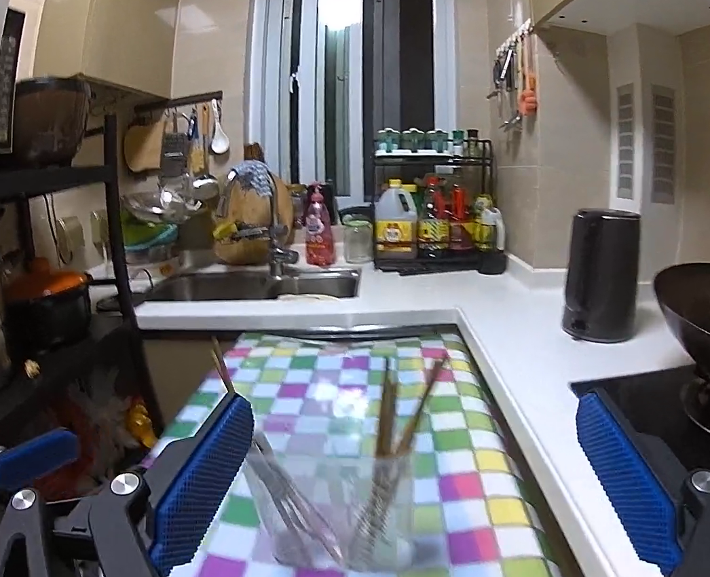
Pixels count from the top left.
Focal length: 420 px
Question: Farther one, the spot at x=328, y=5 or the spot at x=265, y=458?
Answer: spot at x=328, y=5

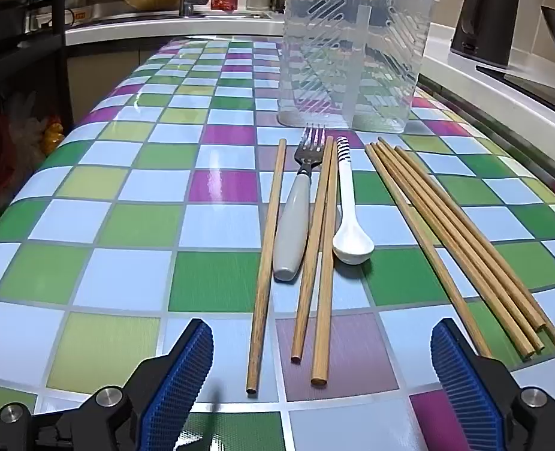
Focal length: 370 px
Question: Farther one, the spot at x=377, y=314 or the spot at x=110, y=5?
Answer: spot at x=110, y=5

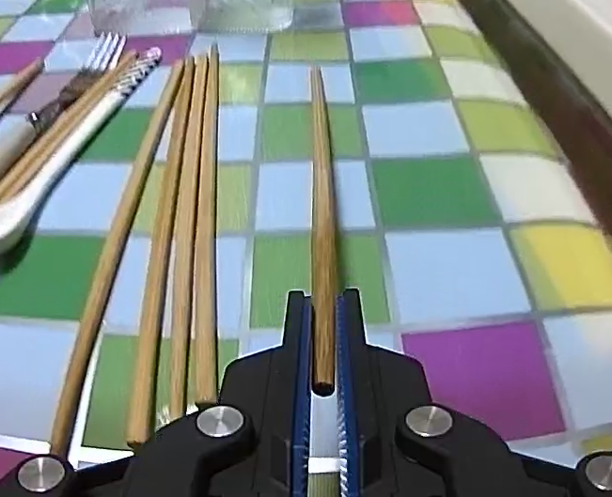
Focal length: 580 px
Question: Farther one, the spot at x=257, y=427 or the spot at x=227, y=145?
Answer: spot at x=227, y=145

